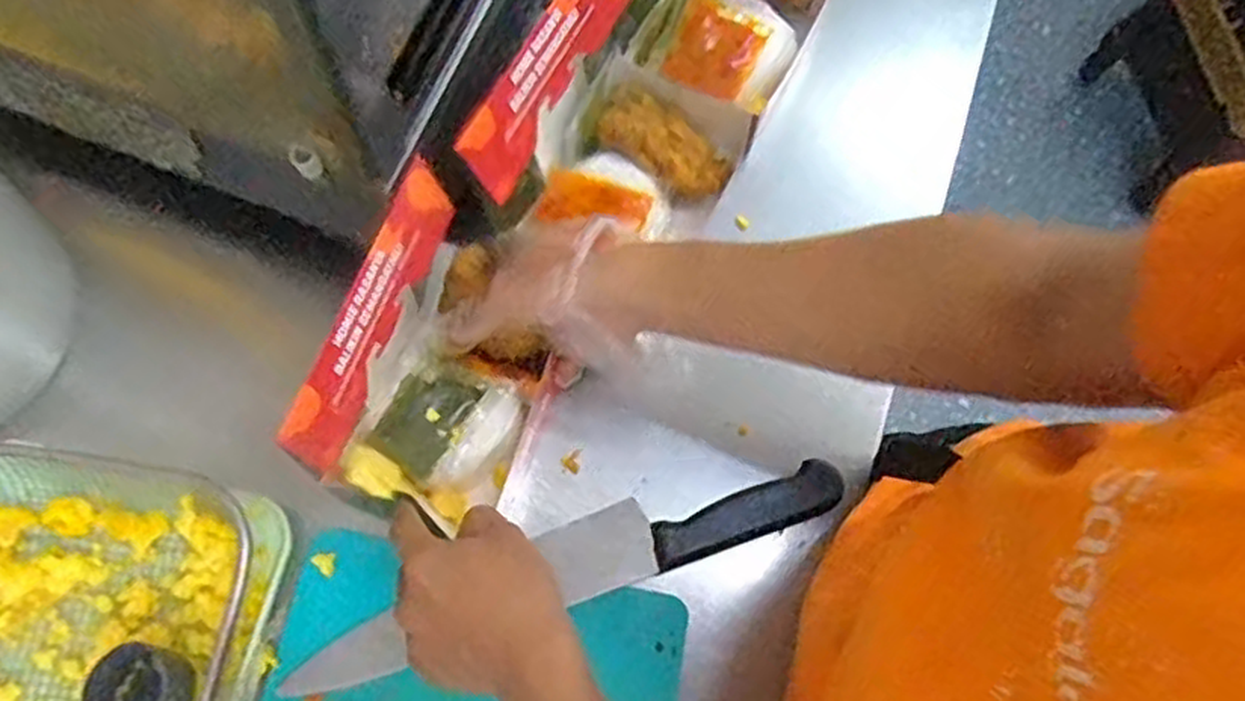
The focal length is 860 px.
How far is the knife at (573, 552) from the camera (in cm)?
55.4
